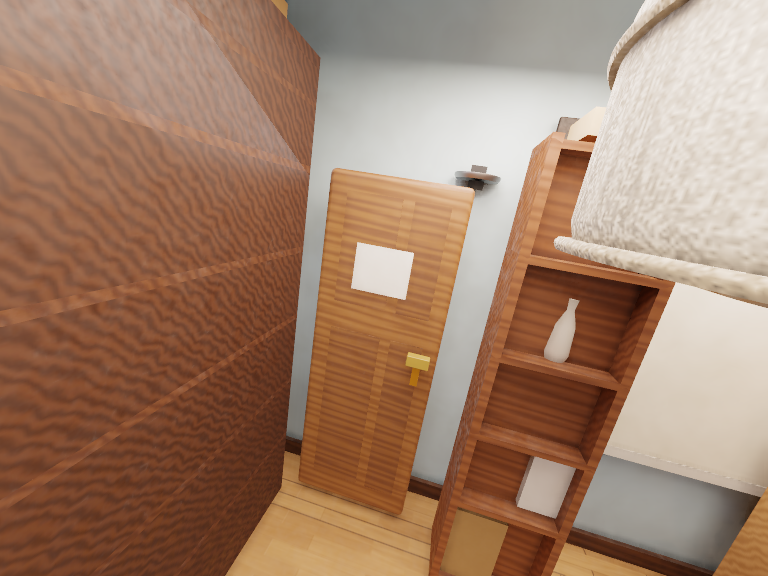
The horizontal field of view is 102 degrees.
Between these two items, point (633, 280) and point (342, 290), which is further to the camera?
point (342, 290)

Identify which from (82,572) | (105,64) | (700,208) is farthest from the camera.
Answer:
(82,572)

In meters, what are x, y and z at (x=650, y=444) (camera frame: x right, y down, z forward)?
(1.486, 0.873, 1.727)

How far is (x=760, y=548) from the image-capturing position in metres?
1.484

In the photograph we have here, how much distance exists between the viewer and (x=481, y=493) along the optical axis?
62.44 inches

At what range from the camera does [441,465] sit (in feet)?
7.038

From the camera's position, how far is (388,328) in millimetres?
1695

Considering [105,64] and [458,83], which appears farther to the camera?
[458,83]

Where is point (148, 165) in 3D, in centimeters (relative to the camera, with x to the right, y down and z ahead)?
(-56.8, -29.6, 74.8)

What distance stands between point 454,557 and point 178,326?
1.789m

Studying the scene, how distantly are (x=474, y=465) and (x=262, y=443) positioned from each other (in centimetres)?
111.4

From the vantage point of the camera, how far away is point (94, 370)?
72.5 cm

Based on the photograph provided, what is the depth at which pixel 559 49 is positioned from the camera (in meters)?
1.479

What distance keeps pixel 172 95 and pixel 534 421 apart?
1.783 metres

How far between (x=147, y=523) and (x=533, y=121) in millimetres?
2269

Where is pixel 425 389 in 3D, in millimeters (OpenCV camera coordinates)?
(232, 567, 1731)

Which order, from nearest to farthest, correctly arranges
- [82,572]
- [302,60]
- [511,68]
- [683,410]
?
[82,572], [302,60], [511,68], [683,410]

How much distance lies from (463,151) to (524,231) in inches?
27.92

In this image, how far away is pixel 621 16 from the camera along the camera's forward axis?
140.3cm

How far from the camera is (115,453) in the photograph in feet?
2.701

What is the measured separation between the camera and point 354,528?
188.7 centimetres

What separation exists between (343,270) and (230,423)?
0.874 metres

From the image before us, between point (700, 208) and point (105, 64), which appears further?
point (105, 64)
